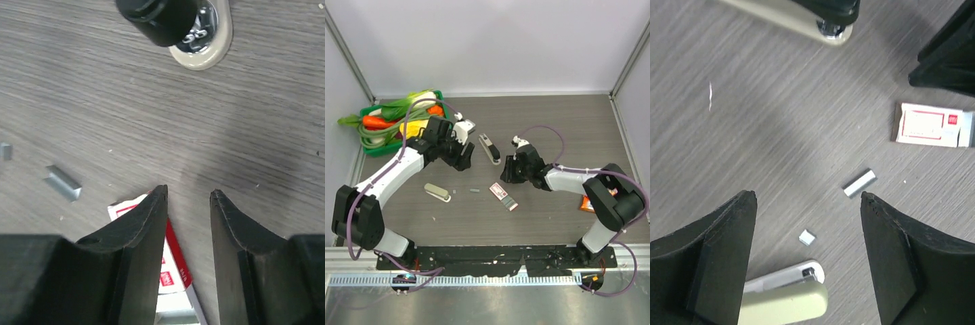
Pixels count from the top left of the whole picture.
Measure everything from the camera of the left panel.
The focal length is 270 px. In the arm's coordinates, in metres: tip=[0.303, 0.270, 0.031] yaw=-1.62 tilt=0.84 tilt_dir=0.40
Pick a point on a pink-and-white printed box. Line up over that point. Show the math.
Pink-and-white printed box: pixel (171, 271)
Spot straight below the gripper: (200, 187)
Error right in the image ≈ -0.015 m
Error up in the image ≈ -0.055 m
Image right, in the arm's axes = (cos(yaw), sin(yaw)) = (cos(-1.62), sin(-1.62)) = (-0.049, -0.999)
Image up, in the arm's axes = (-sin(yaw), cos(yaw)) = (0.999, -0.049)
Move = error right * image right + error up * image up = -0.015 * (-0.049, -0.999) + (-0.055) * (0.999, -0.049) = (-0.054, 0.018) m
Goal = tip + move = (0.303, 0.270) + (-0.054, 0.018) = (0.249, 0.288) m
Distance to move = sqrt((-0.054)^2 + 0.018^2) = 0.057 m
Lined up already (within 0.02 m)? 0.057 >= 0.02, so no
